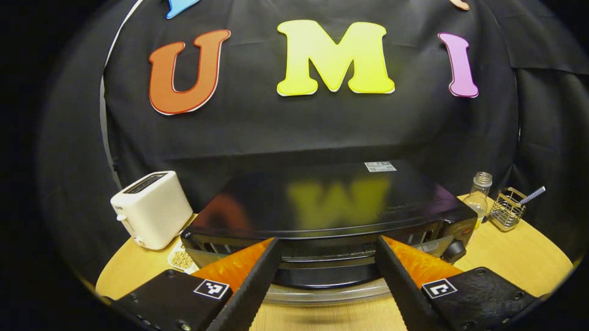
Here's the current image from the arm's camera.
Distance of the knob at x=453, y=249 from the lens? Answer in cm.
14.2 centimetres.
Do you have the electric oven in sight? Return a boolean.
True
Could you estimate how far the point at x=195, y=96 is from the camera? Answer in cm.
48.7 centimetres.
Compute the depth of the point at x=445, y=150 in camera coordinates. Answer in cm.
50.3 centimetres.
